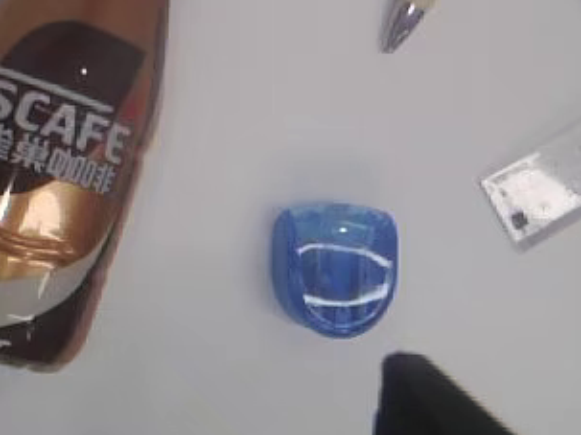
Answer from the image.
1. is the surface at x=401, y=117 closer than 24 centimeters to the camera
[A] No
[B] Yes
A
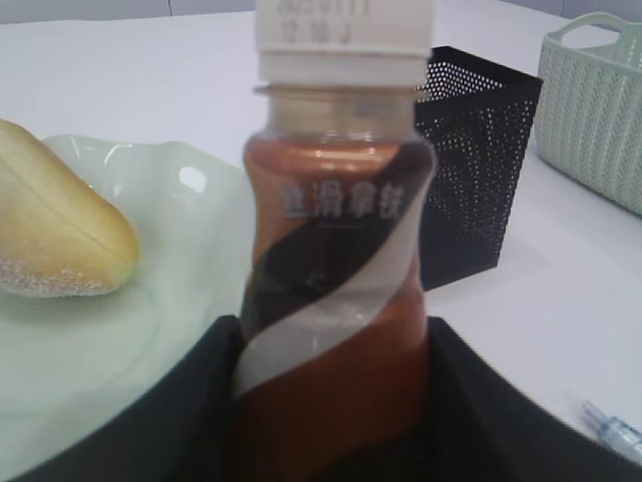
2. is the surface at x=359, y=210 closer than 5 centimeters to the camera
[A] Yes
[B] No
B
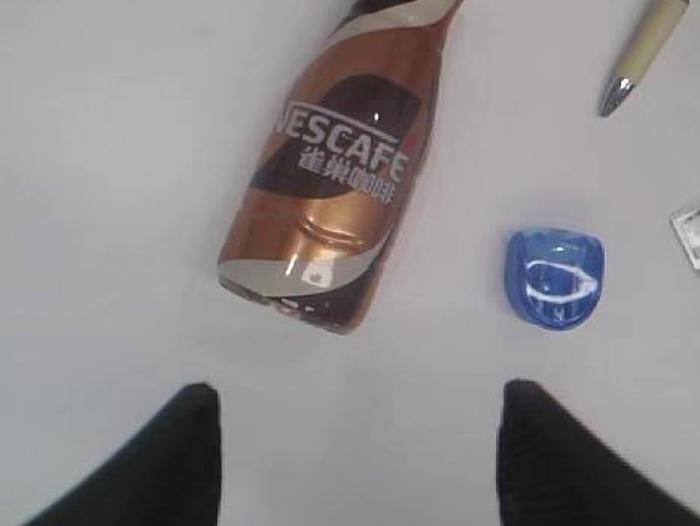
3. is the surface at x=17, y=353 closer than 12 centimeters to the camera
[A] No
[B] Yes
A
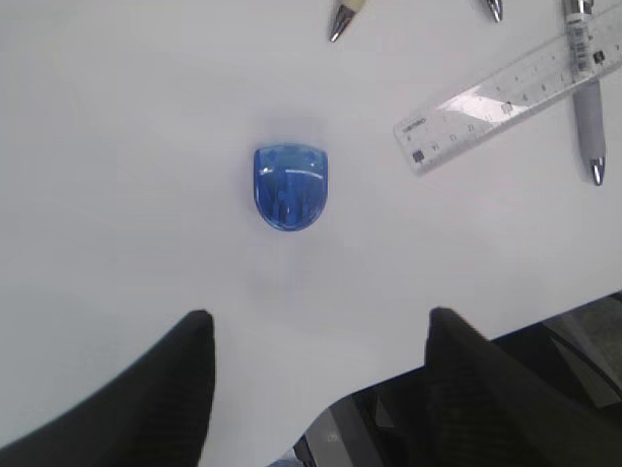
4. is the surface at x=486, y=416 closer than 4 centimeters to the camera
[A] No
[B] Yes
A
